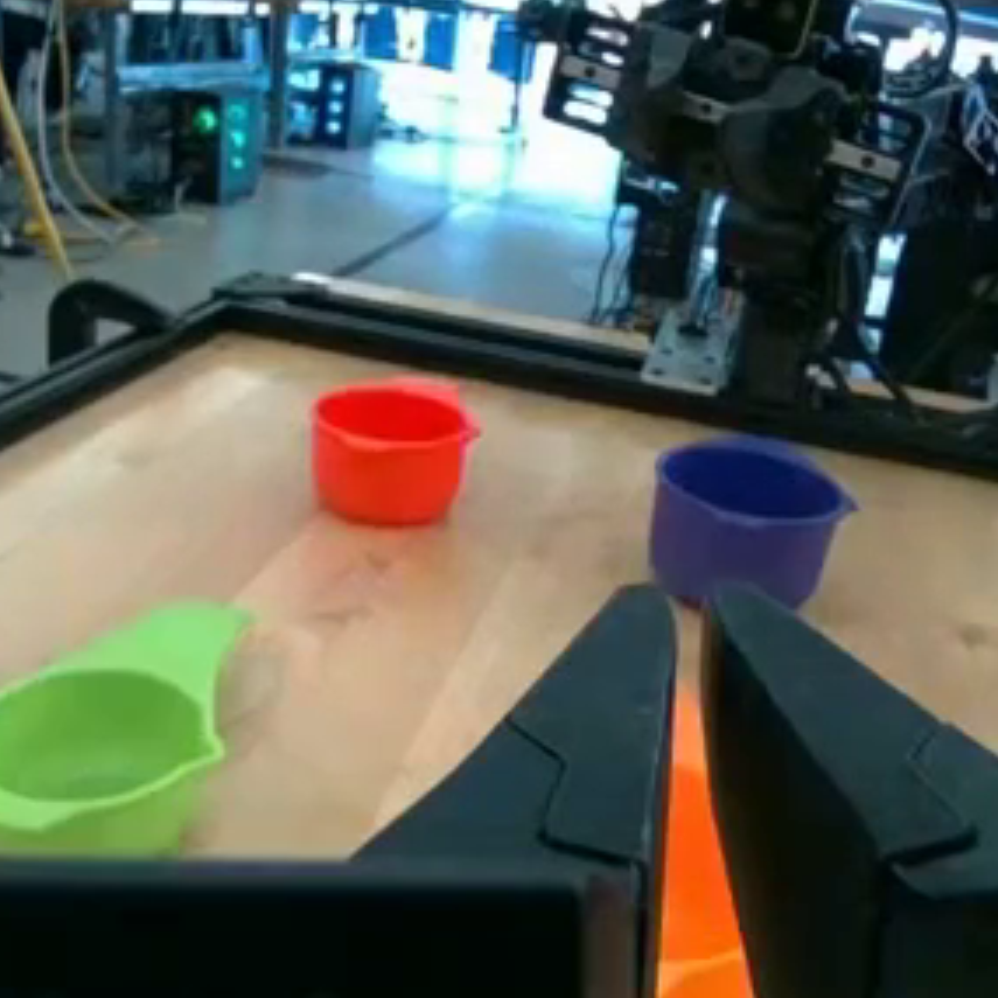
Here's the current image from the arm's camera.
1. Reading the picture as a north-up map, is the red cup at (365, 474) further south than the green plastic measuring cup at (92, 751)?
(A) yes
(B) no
B
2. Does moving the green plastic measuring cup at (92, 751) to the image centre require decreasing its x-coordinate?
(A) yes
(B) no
B
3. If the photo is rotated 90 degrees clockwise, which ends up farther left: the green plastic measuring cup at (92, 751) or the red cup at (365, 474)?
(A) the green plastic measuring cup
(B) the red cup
A
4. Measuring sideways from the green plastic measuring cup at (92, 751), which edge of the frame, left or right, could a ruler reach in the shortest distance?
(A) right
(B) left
B
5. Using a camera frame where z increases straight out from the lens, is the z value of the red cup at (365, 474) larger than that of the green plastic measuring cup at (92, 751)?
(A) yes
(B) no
A
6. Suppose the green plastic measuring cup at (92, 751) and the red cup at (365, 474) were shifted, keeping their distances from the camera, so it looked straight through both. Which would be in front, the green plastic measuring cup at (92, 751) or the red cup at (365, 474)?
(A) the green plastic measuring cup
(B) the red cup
A
